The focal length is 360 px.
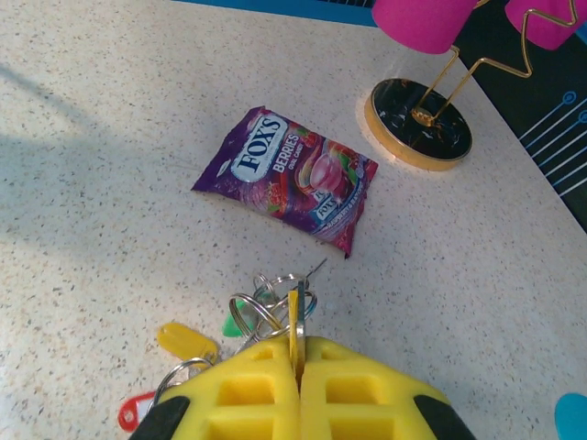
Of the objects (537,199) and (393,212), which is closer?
(393,212)

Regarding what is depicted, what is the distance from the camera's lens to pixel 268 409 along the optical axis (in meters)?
0.060

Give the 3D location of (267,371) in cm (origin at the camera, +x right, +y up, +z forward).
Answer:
(-0.6, -3.0, 7.3)

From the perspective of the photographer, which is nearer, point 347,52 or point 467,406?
point 467,406

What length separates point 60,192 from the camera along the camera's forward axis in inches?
11.99

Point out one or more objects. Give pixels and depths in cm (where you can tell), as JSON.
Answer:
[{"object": "green tag", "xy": [231, 324], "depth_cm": 29.1}, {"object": "purple candy packet", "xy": [290, 176], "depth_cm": 35.0}, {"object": "keyring", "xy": [272, 306]}, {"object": "red clip", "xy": [137, 411], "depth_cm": 24.2}]

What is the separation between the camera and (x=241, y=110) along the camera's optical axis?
421mm

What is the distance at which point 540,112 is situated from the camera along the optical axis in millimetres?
549

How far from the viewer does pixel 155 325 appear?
27.3cm

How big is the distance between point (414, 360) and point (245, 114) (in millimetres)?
317

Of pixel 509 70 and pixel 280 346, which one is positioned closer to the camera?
pixel 280 346

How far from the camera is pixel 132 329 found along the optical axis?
26.7cm

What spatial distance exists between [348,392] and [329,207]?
282mm

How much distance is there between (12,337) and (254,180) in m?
0.219

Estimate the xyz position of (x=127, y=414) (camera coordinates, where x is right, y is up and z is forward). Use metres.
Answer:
(-0.113, -0.129, 0.240)

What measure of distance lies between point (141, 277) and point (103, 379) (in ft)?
0.257

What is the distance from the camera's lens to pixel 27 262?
0.881ft

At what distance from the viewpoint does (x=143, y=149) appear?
35.2cm
